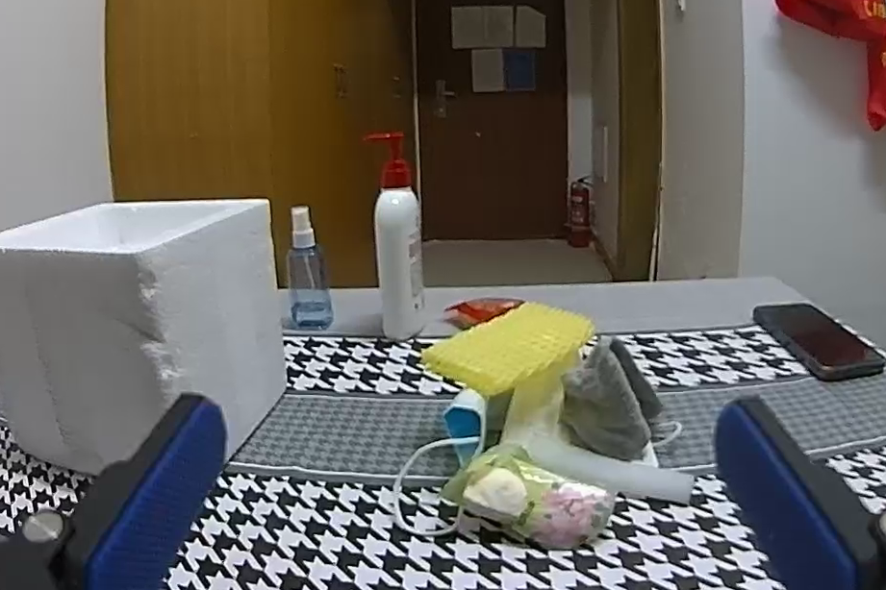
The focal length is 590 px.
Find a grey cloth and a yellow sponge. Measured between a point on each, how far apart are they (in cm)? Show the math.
Grey cloth: at (609, 402), depth ~ 34.3 cm
Yellow sponge: at (528, 341), depth ~ 39.0 cm
Offset across the image ~ 5.5 cm
Depth offset = 39.0 - 34.3 = 4.7 cm
Straight-line distance = sqrt(offset across the image**2 + depth offset**2) = sqrt(5.5**2 + 4.7**2) = 7.2 cm
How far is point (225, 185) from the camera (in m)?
1.630
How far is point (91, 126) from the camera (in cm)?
152.6
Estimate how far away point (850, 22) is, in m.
1.229
